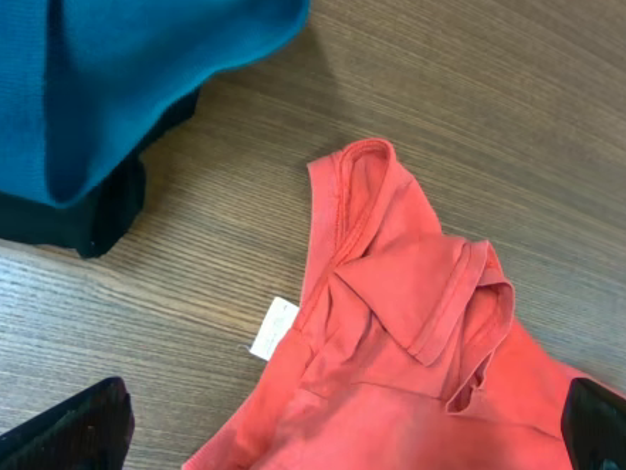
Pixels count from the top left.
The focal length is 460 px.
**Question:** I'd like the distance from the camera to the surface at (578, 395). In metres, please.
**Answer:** 0.086 metres

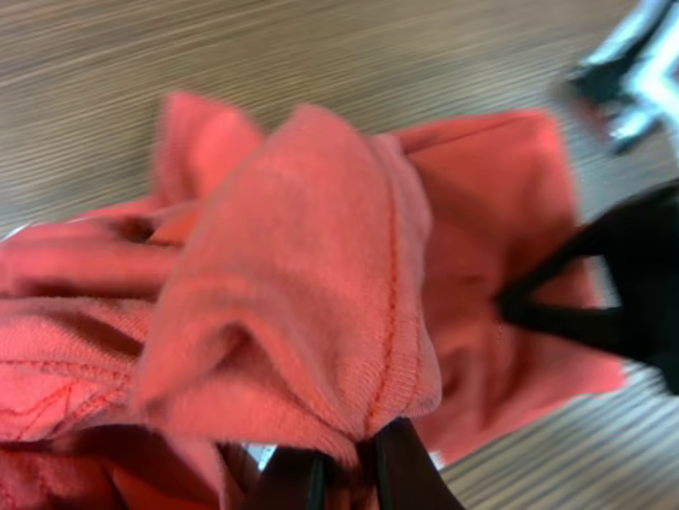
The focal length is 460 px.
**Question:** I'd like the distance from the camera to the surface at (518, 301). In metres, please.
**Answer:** 0.221 metres

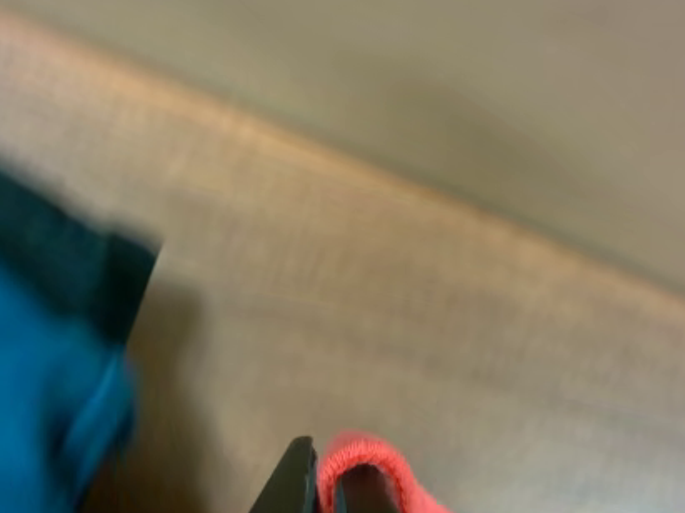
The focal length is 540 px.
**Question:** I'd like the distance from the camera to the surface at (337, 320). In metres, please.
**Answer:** 0.247 metres

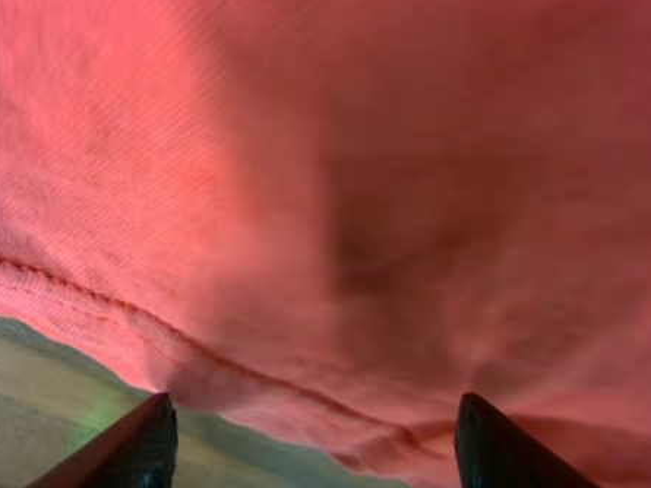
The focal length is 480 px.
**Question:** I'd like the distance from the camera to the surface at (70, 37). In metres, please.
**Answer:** 0.058 metres

